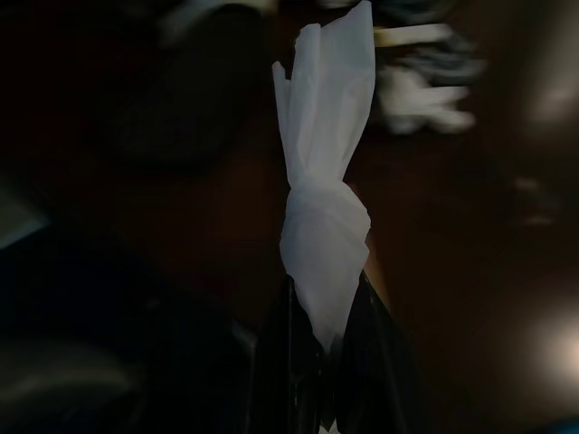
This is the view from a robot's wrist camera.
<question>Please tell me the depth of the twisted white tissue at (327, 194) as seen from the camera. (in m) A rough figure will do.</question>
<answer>0.09 m</answer>
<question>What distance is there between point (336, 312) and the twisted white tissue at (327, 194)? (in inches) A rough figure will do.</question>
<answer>1 in</answer>
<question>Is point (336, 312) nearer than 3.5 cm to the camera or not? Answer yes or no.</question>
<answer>no</answer>
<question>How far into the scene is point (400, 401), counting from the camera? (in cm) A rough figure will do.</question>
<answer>6 cm</answer>
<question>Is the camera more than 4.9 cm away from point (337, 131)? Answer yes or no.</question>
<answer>yes</answer>
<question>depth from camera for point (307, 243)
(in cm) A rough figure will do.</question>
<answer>8 cm</answer>
